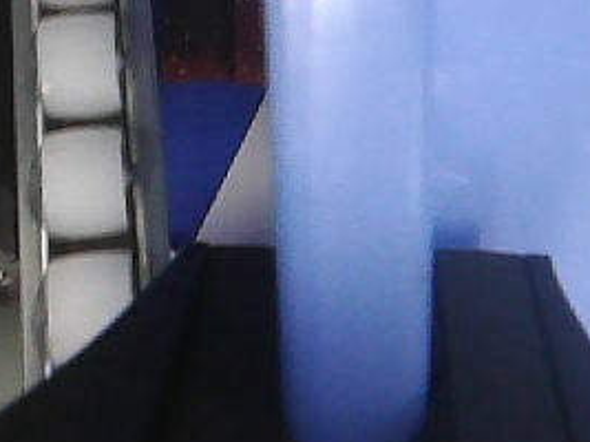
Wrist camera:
From where this photo was taken, how far away is the spot at pixel (118, 396) (centimetres)? Answer: ~8.5 centimeters
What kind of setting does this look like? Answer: A workspace with a roller track
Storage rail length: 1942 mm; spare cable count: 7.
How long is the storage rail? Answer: The storage rail is 1942 mm long.
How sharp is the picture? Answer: Soft and somewhat blurry
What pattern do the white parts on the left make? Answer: They form a repeating column of rounded white segments separated by dark gaps.
So how far away from us is the roller track located at (82, 51) in this picture (centimetres)? Answer: ~32.7 centimeters
